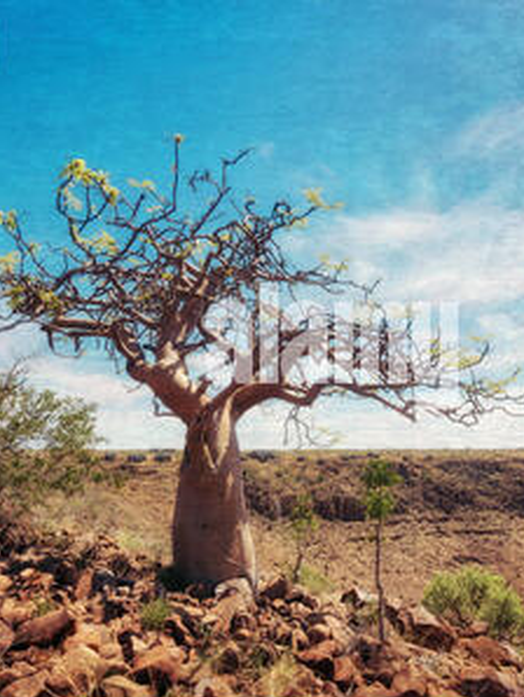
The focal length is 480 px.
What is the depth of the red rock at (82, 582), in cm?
478.5
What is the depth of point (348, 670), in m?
3.505
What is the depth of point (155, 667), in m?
3.152
